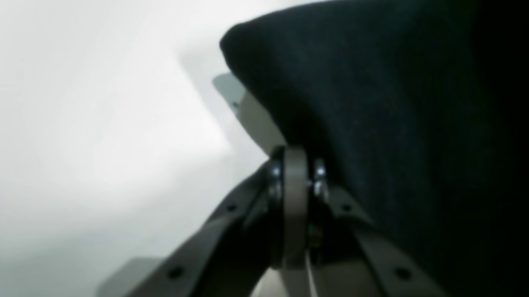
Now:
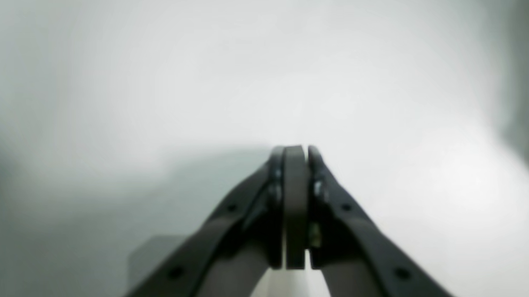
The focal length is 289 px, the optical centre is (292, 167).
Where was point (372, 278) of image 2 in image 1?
on the gripper
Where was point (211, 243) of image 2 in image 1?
on the gripper
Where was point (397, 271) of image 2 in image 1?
on the gripper
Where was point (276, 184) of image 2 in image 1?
on the gripper
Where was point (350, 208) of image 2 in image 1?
on the gripper
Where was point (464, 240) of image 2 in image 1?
out of view
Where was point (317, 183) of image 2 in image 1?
on the gripper
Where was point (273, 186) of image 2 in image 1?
on the gripper
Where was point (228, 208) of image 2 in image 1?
on the gripper
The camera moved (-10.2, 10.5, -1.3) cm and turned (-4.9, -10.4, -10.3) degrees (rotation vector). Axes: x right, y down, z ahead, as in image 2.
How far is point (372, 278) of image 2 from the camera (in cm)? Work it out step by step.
In image 1: it moves with the camera, so can't triangulate
Depth by eye ~ 6.3 cm
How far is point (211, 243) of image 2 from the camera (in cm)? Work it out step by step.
In image 1: it moves with the camera, so can't triangulate
Depth by eye ~ 7.1 cm
